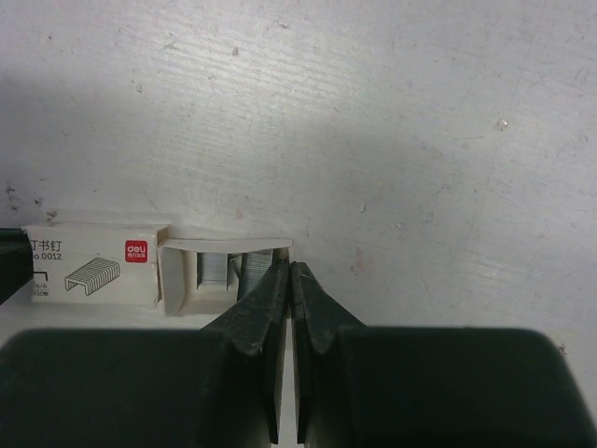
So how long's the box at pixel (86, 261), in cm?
4.7 centimeters
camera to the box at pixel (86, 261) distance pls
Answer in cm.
13.9 centimeters
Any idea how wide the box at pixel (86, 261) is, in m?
0.031 meters
